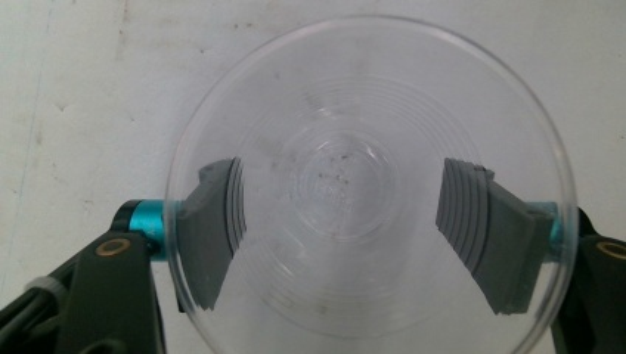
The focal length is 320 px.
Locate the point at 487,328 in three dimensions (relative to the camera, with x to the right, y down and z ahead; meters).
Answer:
(0.071, 0.061, 0.127)

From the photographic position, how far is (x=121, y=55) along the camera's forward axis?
0.157 meters

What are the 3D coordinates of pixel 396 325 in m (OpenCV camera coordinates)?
(0.035, 0.061, 0.131)

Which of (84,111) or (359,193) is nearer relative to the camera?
(359,193)

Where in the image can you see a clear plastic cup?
[369, 177]

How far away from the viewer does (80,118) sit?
0.515ft

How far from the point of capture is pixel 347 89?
0.460ft

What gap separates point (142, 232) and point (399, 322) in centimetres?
10.4

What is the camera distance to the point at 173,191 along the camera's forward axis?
0.146 metres

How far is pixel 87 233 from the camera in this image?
0.505 ft

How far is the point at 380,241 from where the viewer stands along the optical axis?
143 mm

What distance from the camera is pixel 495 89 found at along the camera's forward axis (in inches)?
5.26

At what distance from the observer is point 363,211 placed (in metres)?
0.141

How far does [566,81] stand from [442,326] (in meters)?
0.122

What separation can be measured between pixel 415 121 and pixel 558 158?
0.061m

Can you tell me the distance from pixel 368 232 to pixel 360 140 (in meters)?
0.041

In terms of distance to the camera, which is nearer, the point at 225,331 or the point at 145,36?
the point at 225,331
